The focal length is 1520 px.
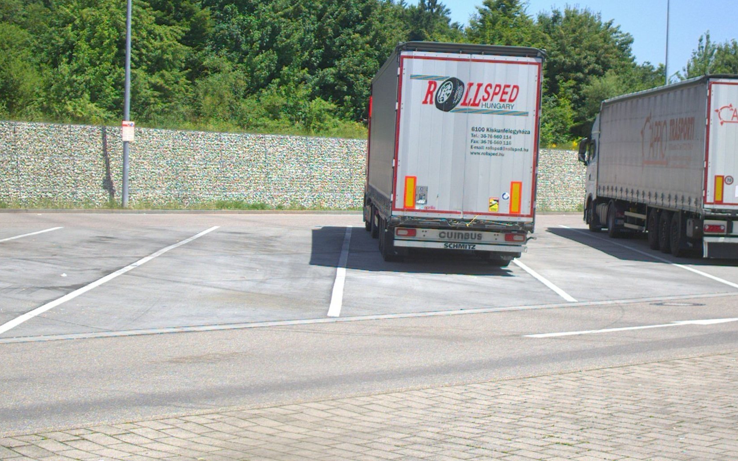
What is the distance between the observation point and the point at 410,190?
2680cm

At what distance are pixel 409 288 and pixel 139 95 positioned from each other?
99.1 ft

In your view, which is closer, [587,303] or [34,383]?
[34,383]

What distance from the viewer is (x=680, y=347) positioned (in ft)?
50.2

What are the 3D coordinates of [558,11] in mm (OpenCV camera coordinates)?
(9137, -10482, 73391)

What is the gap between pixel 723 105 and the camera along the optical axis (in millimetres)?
31879

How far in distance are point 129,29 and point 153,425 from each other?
4432 cm

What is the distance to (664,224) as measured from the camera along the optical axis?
37750 mm

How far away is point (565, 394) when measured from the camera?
10696 mm

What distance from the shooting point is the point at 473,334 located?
16.8 m

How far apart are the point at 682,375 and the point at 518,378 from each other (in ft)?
4.37

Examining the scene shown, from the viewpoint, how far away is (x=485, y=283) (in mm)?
24771

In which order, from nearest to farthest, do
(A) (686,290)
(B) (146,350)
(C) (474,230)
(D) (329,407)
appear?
(D) (329,407)
(B) (146,350)
(A) (686,290)
(C) (474,230)

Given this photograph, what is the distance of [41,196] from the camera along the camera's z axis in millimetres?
46118

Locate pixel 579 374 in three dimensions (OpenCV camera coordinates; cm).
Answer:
(162, 110, 1173)

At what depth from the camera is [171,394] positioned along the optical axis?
435 inches

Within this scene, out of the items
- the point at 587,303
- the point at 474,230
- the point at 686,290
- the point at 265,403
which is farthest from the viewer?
the point at 474,230

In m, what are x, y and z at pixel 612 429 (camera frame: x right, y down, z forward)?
(1.48, 1.21, 9.31)

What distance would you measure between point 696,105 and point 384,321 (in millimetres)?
17701

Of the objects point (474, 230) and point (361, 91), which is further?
point (361, 91)

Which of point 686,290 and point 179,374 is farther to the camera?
point 686,290

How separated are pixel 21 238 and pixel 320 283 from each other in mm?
10086

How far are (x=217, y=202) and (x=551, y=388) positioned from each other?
40.2 meters
